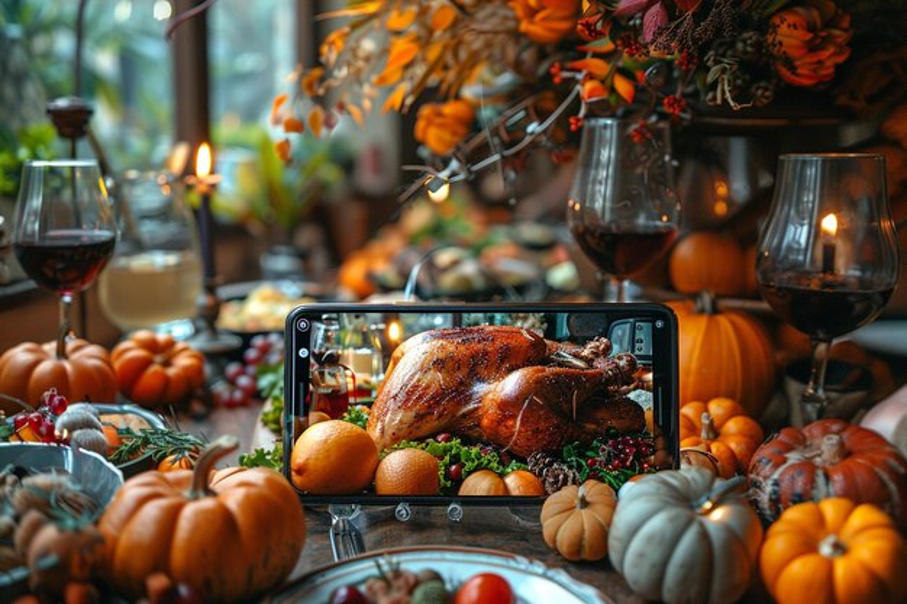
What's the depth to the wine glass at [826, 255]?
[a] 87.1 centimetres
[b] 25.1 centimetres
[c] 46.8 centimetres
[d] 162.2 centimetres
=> a
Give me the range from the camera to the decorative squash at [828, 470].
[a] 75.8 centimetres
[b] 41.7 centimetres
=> a
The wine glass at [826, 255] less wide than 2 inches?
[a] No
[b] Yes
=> a
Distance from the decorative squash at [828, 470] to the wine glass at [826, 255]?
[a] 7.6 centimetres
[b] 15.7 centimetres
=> b
